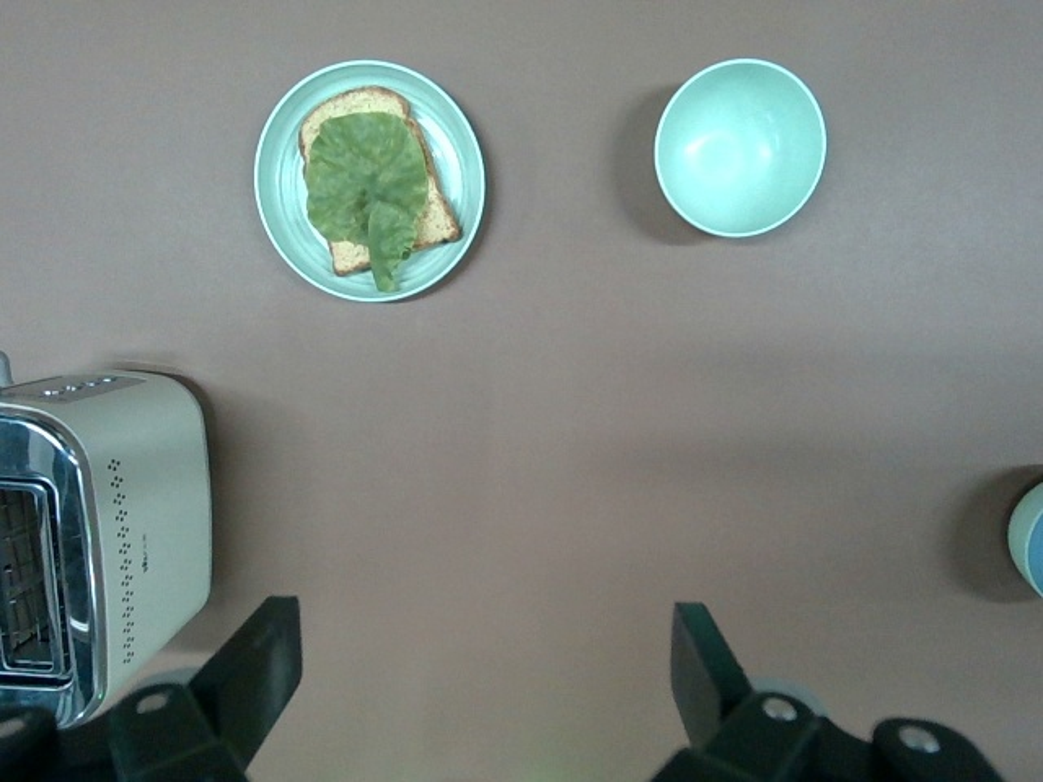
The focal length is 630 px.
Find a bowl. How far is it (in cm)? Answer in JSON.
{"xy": [740, 134], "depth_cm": 53.5}
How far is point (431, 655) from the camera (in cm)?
64.5
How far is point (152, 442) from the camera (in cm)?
50.8
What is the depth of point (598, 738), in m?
0.656
